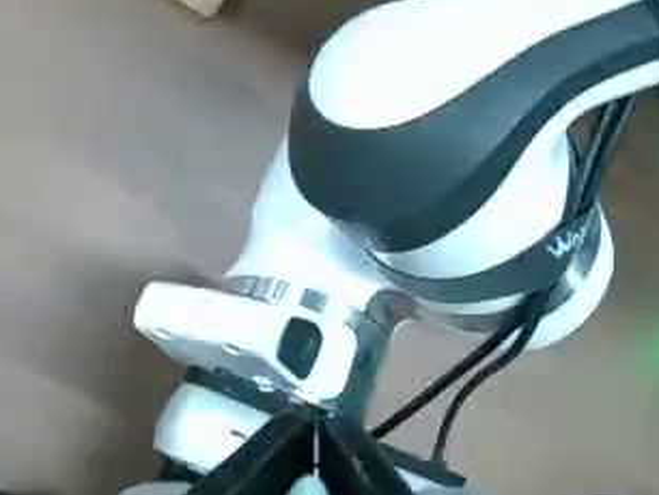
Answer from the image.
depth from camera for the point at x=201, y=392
302 millimeters

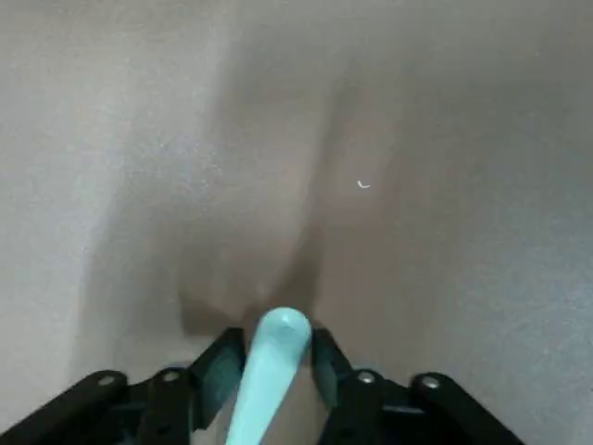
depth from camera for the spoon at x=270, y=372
134 millimeters

